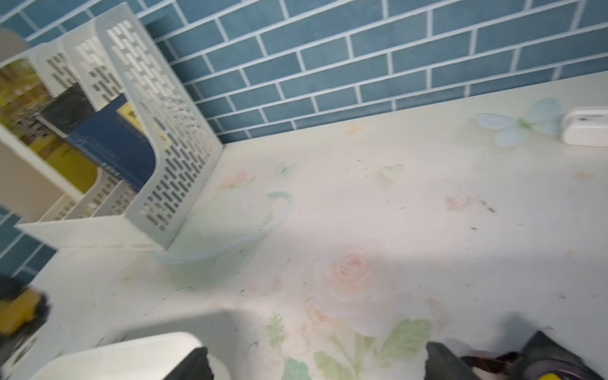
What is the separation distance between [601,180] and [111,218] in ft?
2.104

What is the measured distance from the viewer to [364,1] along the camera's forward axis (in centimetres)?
41.1

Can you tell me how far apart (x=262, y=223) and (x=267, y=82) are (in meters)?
0.286

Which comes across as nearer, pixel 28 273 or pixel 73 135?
pixel 73 135

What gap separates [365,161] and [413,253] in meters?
0.175

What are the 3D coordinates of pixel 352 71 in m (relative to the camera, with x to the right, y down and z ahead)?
(0.092, -0.203, 0.486)

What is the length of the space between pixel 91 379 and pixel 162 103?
396mm

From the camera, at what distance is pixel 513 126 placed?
0.364 meters

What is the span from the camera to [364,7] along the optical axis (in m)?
0.416

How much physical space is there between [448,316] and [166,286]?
0.383 meters

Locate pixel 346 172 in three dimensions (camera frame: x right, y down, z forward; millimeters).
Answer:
(72, -25, 418)

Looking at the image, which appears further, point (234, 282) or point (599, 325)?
point (234, 282)

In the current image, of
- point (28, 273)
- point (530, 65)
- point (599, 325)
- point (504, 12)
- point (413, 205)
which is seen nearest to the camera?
point (599, 325)

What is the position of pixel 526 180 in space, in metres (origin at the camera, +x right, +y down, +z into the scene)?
(0.271, -0.010, 0.301)

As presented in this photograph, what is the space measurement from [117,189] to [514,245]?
59.4cm

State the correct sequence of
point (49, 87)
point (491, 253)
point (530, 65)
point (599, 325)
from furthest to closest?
point (49, 87)
point (530, 65)
point (491, 253)
point (599, 325)

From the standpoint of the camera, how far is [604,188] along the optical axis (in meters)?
0.265

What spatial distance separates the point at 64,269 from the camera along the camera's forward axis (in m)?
0.509

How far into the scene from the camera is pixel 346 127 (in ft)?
1.638

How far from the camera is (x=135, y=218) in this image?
400 mm

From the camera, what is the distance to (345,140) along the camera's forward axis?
474mm

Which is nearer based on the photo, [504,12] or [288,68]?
[504,12]

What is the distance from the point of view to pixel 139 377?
0.300m
